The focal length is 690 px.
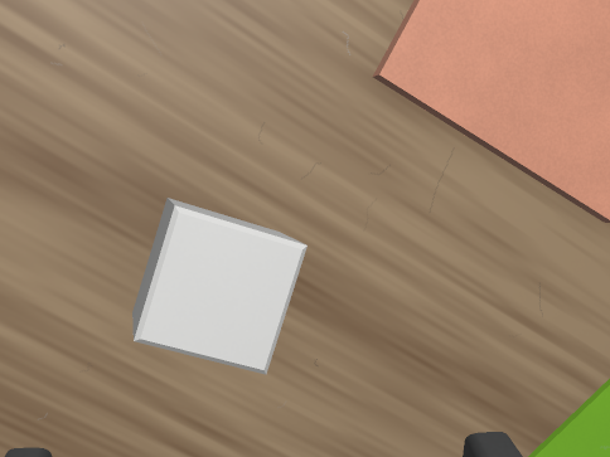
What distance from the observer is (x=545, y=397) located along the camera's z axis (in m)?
0.200

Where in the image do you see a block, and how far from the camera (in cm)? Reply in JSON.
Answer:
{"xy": [216, 287], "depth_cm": 14.3}

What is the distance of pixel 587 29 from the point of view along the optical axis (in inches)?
7.29

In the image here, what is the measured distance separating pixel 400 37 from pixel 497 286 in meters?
0.072

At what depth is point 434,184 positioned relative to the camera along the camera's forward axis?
184mm

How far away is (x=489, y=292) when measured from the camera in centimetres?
19.2

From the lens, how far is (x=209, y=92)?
0.549ft

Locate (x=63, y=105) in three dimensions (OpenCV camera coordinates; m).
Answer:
(-0.056, -0.029, 0.159)

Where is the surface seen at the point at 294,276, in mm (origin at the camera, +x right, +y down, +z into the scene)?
(-2, 10, 147)

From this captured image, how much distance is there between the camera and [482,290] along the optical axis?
0.191 metres

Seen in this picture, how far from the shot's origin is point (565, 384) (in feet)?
0.659

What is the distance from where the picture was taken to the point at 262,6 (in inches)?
6.63

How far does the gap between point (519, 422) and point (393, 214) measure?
72 millimetres

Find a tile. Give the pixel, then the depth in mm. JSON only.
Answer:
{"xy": [546, 62], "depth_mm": 183}

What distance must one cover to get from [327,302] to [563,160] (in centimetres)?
7.3
